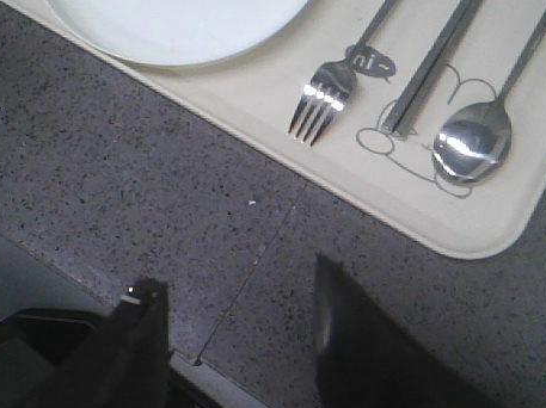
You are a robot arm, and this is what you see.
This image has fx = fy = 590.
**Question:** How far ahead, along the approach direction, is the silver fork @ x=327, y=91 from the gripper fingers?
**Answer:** 0.228 m.

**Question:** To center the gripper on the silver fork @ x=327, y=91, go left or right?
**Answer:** Right.

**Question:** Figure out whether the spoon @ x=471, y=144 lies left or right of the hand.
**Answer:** Right.

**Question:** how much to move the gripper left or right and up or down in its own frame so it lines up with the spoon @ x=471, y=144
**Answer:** 0.126 m right and 0.036 m down.

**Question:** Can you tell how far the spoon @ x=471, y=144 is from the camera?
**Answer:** 0.325 m.

